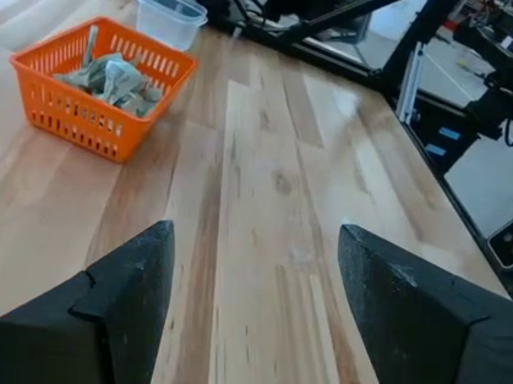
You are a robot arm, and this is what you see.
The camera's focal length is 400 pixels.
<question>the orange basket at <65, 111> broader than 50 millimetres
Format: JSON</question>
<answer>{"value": true}</answer>
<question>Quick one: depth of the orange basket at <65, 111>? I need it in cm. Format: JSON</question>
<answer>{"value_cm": 30.3}</answer>
